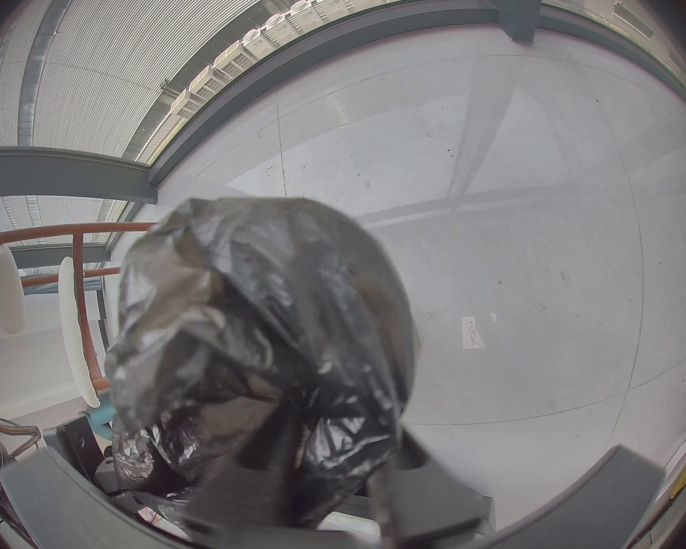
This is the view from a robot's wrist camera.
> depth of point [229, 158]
53.3 cm
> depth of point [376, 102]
37.5 cm
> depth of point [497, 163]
30.1 cm
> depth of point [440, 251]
35.2 cm
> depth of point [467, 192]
32.8 cm
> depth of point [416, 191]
36.1 cm
